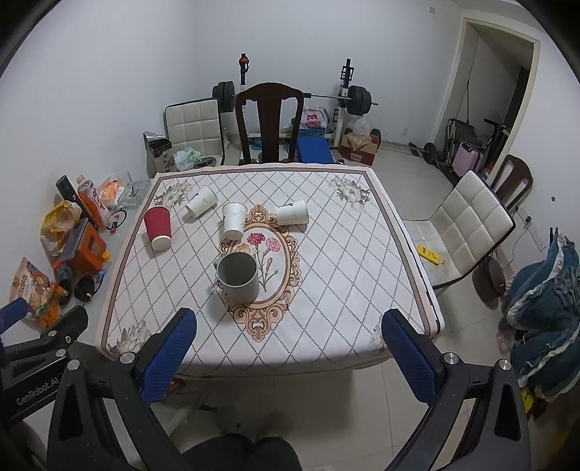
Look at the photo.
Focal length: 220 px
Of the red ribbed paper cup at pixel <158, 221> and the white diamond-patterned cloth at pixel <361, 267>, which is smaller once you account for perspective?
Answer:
the red ribbed paper cup
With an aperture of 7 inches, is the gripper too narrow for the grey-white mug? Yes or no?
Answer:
no
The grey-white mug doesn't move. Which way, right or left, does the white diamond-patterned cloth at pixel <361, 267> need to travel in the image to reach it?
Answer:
left
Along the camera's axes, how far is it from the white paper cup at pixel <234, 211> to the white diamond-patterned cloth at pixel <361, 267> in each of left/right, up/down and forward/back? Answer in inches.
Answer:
right: 14 inches, down: 6 inches, back: 1 inch
